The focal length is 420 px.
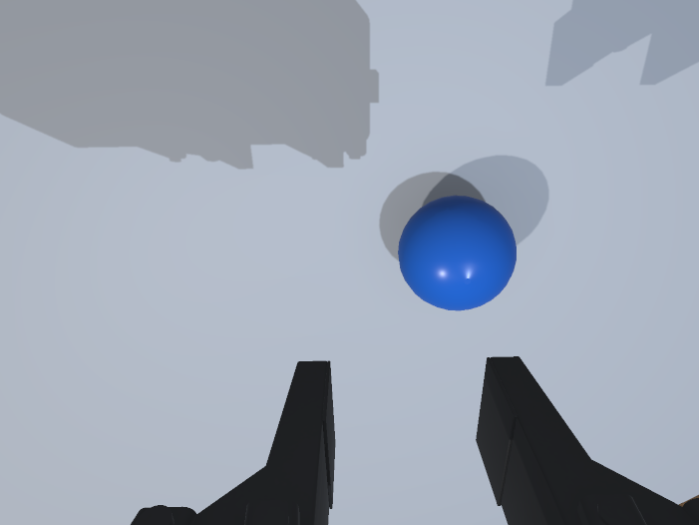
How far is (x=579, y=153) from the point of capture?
0.21m

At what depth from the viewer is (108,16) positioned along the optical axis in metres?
0.19

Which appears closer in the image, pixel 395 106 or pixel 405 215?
pixel 395 106

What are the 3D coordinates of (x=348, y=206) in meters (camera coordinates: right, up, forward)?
(-0.001, 0.031, 0.229)

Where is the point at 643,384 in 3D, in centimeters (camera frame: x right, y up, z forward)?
(19.5, -8.1, 27.7)

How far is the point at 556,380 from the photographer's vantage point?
10.96 inches

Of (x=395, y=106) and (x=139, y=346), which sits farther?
(x=139, y=346)

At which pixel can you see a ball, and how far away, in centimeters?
(457, 253), 18.0 centimeters

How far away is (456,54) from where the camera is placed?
0.635ft

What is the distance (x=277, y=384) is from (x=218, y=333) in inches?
2.16

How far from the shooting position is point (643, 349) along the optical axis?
264mm

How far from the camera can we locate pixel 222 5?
0.19 m

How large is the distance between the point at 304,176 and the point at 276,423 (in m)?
0.19

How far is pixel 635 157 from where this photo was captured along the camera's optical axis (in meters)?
0.21

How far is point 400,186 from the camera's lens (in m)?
0.22

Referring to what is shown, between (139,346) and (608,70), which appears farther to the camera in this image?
(139,346)

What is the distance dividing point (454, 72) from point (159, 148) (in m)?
0.15

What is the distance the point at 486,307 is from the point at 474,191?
7.5 cm
